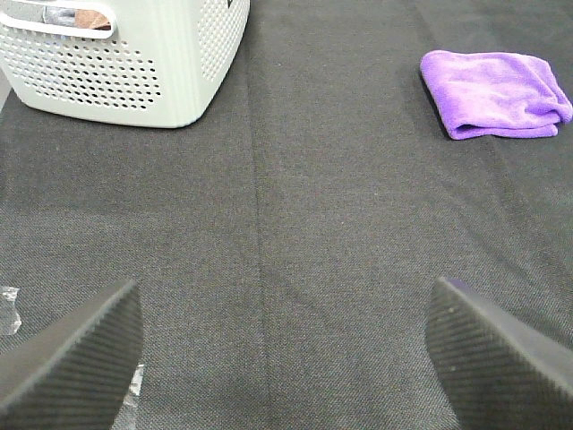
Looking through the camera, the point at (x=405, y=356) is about 0.367 meters away.
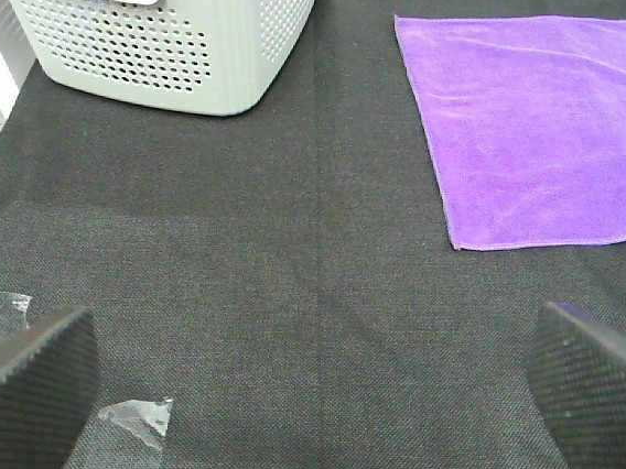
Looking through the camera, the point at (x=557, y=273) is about 0.432 meters away.
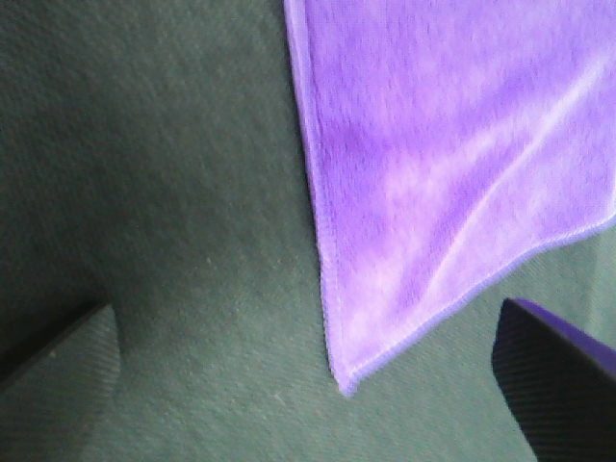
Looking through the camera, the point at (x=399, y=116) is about 0.165 meters away.
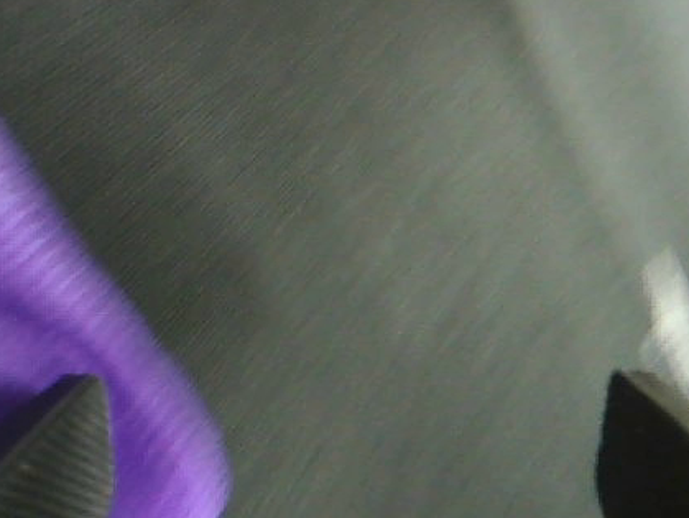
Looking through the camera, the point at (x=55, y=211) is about 0.160 meters away.
